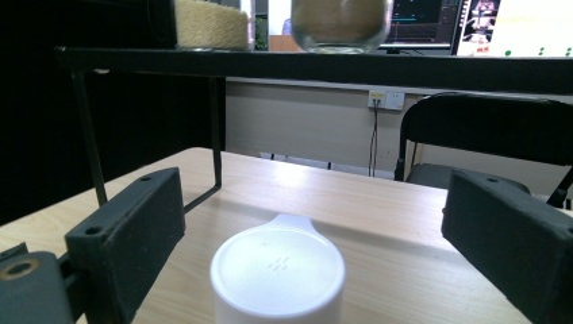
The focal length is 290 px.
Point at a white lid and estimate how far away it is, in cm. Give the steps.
Pixel: (279, 272)
Endpoints: (220, 296), (333, 246)
Size in the image = sqrt((333 - 220)**2 + (296 - 246)**2) = 124 px
Actual size ~ 5.6 cm
Distance = focal length * actual size / size in the image = 290 * 5.6 / 124 = 13.1 cm
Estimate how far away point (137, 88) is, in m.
1.408
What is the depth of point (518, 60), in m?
0.134
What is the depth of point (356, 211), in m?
0.427
